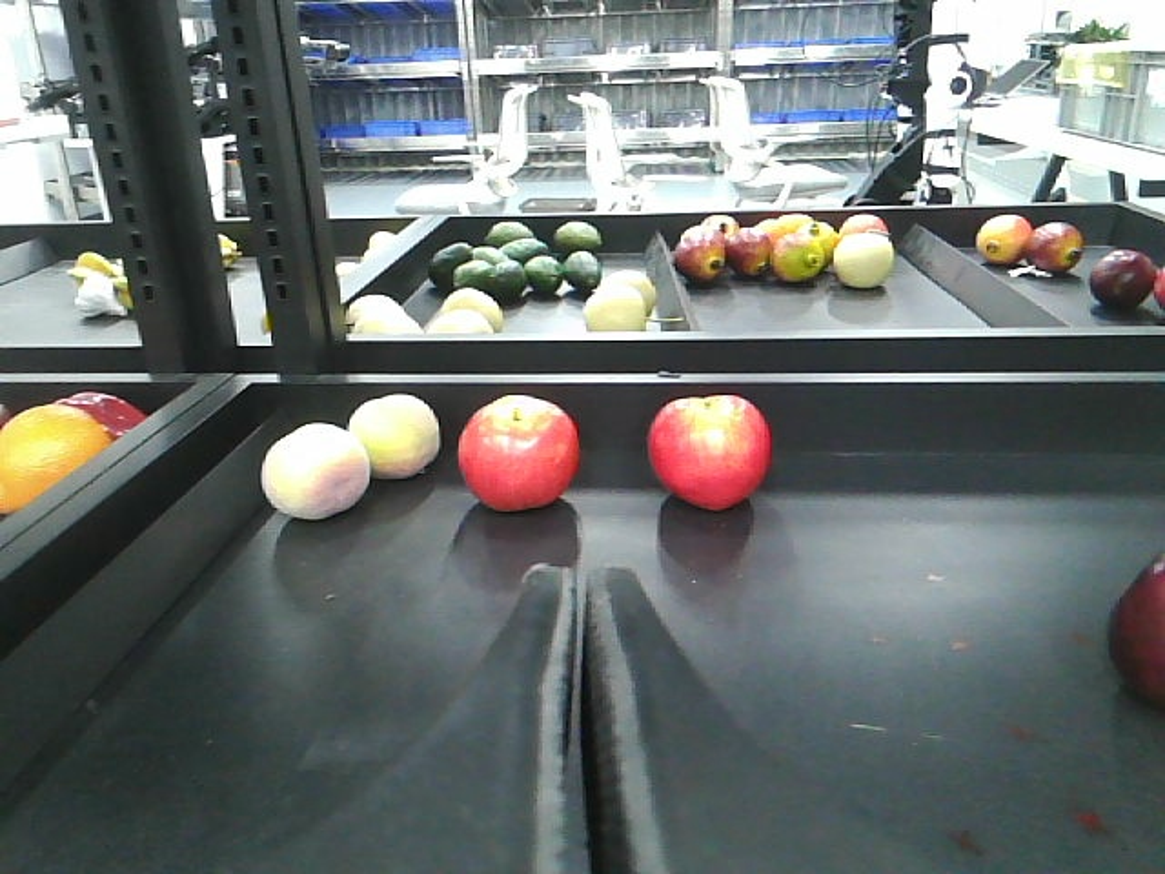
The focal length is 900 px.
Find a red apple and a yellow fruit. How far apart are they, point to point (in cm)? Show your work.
Red apple: at (519, 441), depth ≈ 70.3 cm
Yellow fruit: at (397, 428), depth ≈ 77.9 cm
Gap in the image plane ≈ 11.0 cm
Depth gap = 77.9 − 70.3 = 7.6 cm
Distance = √(gap in the image plane² + depth gap²) = √(11.0² + 7.6²) = 13.4 cm
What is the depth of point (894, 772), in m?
0.464
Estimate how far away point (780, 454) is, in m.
0.828
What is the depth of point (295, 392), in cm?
85.5
